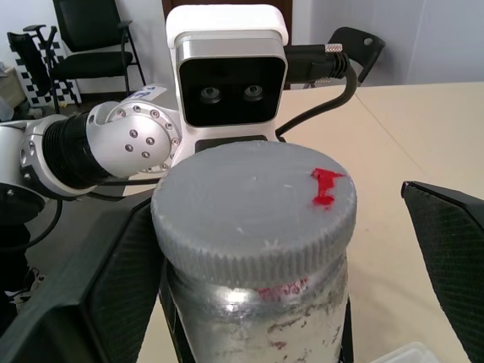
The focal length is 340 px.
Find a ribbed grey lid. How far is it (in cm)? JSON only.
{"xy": [241, 217], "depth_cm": 6.9}
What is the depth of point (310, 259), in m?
0.064
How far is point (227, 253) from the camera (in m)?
0.062
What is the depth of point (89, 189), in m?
0.269
